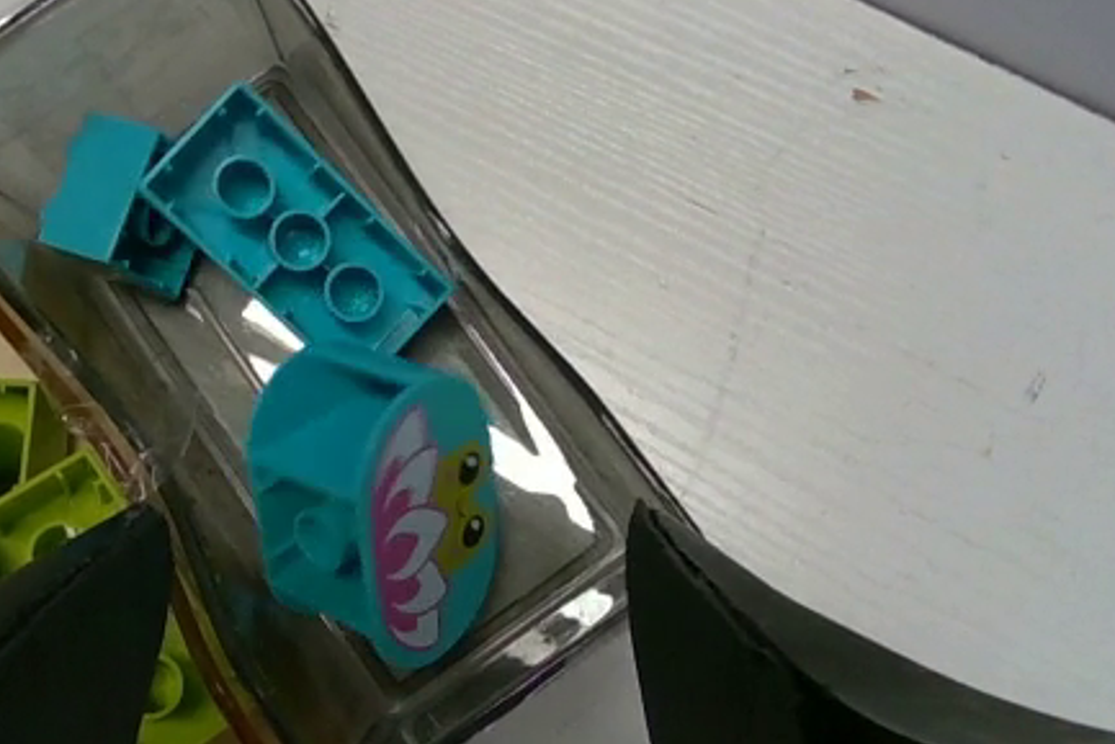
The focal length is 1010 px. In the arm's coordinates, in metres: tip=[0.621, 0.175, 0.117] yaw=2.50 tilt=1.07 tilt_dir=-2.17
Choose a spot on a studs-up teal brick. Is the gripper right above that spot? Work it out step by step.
Studs-up teal brick: pixel (96, 217)
Going straight down, the gripper lands at: (417, 546)
Gap right in the image ≈ -0.071 m
Gap up in the image ≈ 0.069 m
Image right, in the arm's axes = (cos(yaw), sin(yaw)) = (cos(2.50), sin(2.50)) = (-0.801, 0.598)
Image up, in the arm's axes = (-sin(yaw), cos(yaw)) = (-0.598, -0.801)
Move = gap right · image right + gap up · image up = -0.071 · (-0.801, 0.598) + 0.069 · (-0.598, -0.801) = (0.016, -0.098) m
Goal = tip + move = (0.621, 0.175) + (0.016, -0.098) = (0.637, 0.077) m
Length of the move = √(0.016² + (-0.098)²) = 0.099 m
Lined up (within 0.02 m)? 0.099 ≥ 0.02, so no
